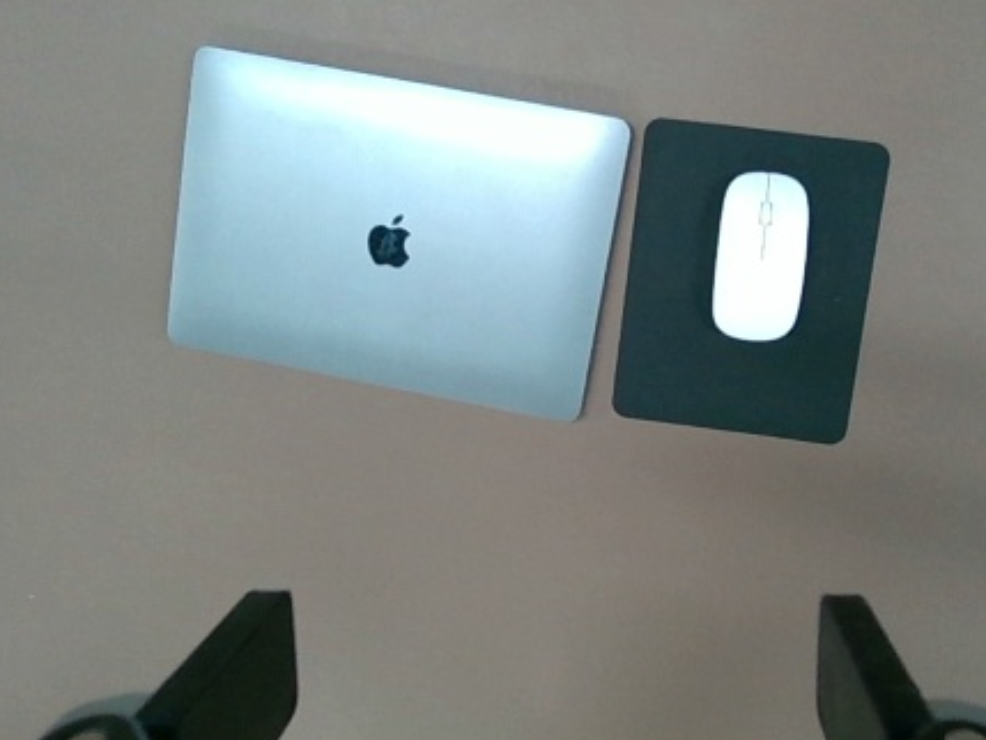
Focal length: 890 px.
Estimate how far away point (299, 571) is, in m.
0.664
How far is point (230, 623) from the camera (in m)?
0.136
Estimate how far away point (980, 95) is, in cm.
58.3
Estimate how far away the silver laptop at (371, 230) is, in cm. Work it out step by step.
True size ~ 30.6 cm
Opposite edges: (180, 197), (605, 271)
Size in pixels = sqrt((605 - 180)**2 + (271 - 197)**2) = 431 px
Depth = focal length * true size / size in pixels = 890 * 30.6 / 431 = 63.2 cm
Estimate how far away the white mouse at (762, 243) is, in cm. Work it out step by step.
True size ~ 11.3 cm
Opposite edges: (752, 341), (770, 172)
Size in pixels = sqrt((770 - 752)**2 + (341 - 172)**2) = 170 px
Depth = focal length * true size / size in pixels = 890 * 11.3 / 170 = 59.2 cm
